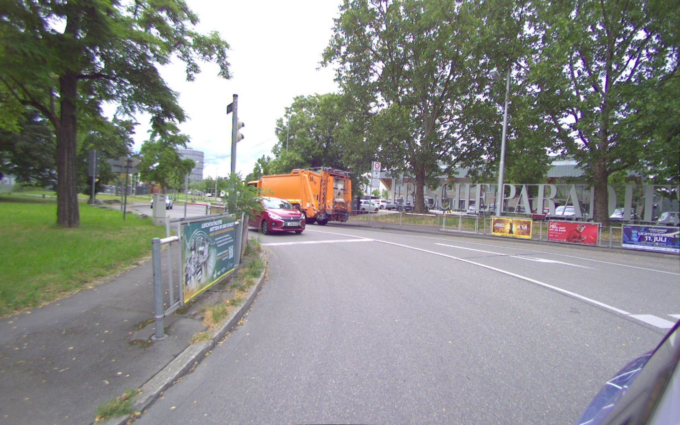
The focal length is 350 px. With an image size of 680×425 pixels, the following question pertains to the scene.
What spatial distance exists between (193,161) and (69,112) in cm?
5330

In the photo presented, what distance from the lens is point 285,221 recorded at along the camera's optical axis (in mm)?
13465

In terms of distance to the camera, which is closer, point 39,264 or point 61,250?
point 39,264

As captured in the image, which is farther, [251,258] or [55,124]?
[55,124]

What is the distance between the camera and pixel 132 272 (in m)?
5.82

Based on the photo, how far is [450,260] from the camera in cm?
862

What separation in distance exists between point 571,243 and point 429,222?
30.7ft

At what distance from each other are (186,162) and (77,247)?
5705 centimetres

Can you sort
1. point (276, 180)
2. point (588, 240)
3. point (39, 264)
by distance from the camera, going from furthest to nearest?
point (276, 180) > point (588, 240) > point (39, 264)

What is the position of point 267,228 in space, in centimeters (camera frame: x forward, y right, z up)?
(1361, -262, -76)

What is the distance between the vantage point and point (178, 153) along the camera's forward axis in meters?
58.4

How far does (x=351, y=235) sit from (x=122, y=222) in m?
8.01

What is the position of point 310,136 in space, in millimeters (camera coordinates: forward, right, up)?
(36259, -2622, 7121)

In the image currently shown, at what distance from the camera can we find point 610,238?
1628 cm

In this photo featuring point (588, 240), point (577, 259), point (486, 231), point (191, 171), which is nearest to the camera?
point (577, 259)

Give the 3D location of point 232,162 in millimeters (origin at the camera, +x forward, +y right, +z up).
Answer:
(7868, -2305, 992)

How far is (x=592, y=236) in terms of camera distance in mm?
14896

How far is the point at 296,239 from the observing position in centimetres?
1203

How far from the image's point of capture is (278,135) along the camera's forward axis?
42.4 meters

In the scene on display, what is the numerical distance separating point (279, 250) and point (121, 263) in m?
3.98

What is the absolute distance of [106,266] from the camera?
5.84 metres

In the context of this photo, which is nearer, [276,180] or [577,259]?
[577,259]

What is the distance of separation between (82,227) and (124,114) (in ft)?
10.9
